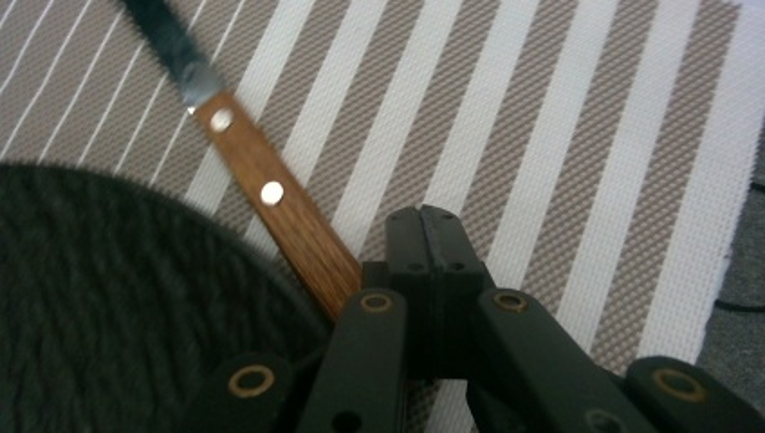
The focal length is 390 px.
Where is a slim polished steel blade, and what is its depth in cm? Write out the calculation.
Location: (163, 29)
Edges: (157, 55), (189, 35)
Size in the image = √((189 − 157)² + (55 − 35)²) = 38 px
True size ≈ 1.2 cm
Depth = focal length × true size / size in the image = 390 × 1.2 / 38 = 12.3 cm
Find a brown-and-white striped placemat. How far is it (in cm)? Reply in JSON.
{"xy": [553, 116], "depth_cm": 11.5}
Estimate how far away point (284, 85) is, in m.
0.122
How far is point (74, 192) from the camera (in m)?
0.097
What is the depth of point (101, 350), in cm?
10.0
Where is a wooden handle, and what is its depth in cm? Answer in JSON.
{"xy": [322, 262], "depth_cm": 9.6}
